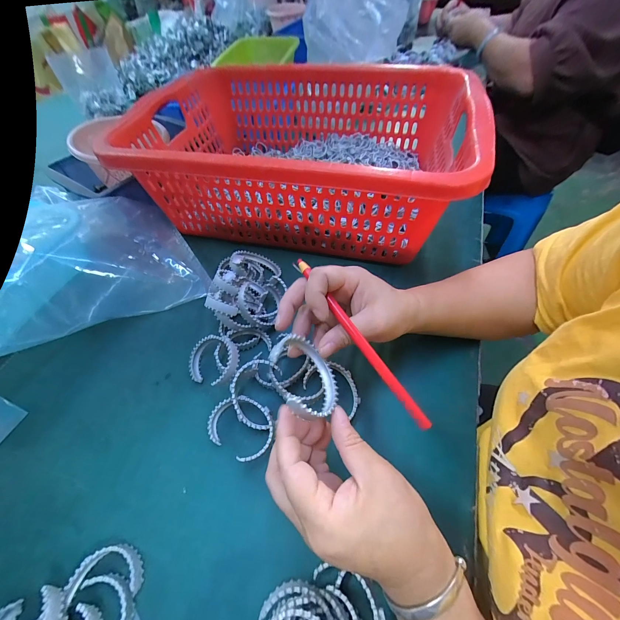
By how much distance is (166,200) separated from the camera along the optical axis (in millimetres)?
392

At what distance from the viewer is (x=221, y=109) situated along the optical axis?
1.719 ft

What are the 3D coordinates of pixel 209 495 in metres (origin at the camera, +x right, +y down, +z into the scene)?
(-0.091, 0.167, 0.248)

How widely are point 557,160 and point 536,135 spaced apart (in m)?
0.10

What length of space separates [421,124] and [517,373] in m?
0.41

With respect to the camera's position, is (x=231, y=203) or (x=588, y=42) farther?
(x=588, y=42)

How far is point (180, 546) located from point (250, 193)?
0.36m

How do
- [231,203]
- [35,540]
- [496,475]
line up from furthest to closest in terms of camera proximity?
[231,203], [35,540], [496,475]

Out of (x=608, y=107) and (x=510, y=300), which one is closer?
(x=510, y=300)

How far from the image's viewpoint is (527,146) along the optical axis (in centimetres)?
66.9

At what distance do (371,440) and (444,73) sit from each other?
1.587 feet

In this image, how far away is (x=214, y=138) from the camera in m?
0.54

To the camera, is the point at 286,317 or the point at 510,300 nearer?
the point at 286,317

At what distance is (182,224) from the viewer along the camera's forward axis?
0.43 m

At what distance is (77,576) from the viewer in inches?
8.32

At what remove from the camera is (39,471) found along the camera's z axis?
0.26 meters

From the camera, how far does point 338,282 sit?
231mm

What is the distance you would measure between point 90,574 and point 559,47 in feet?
3.15

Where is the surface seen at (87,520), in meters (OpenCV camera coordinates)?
(-0.194, 0.184, 0.240)

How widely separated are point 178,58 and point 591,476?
1344mm

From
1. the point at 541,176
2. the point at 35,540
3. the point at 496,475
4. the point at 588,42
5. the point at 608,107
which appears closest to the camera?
the point at 496,475

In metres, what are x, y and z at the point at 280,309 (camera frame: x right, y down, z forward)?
(-0.026, 0.000, 0.239)

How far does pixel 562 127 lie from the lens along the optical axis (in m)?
0.63
